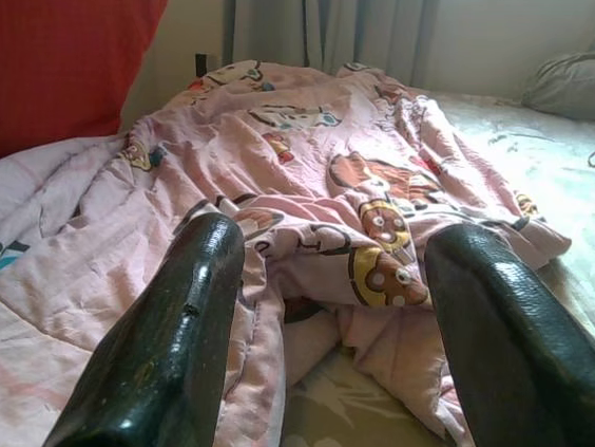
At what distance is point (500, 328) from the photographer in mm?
66

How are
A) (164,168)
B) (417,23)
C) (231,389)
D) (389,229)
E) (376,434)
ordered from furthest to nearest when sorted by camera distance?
(417,23) > (164,168) > (389,229) > (376,434) > (231,389)

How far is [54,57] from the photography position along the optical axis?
53.4cm

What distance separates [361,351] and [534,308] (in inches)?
12.30

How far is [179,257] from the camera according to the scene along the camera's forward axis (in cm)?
8.2

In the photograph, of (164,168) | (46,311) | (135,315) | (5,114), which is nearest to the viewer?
(135,315)

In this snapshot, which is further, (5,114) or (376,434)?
(5,114)

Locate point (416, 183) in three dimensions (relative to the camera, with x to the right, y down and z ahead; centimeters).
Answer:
(20.4, -6.9, 72.3)

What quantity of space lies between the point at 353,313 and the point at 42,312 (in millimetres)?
263

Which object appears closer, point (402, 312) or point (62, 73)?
point (402, 312)

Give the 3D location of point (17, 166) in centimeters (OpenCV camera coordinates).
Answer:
(-32.9, -6.7, 50.2)

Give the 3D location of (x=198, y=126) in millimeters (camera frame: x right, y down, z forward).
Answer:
(-190, -188, 823)

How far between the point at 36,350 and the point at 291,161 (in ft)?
1.667

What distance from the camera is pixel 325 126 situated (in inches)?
36.46

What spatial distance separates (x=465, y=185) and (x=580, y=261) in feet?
0.670

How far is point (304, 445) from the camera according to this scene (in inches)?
12.44

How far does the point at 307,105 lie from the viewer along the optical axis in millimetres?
1041

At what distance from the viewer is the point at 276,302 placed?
0.319m

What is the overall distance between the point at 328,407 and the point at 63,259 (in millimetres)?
280

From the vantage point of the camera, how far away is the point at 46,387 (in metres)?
0.312

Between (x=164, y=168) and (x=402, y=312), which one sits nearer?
(x=402, y=312)

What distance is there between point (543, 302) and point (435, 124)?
91.1cm

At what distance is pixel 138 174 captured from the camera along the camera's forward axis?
0.623m
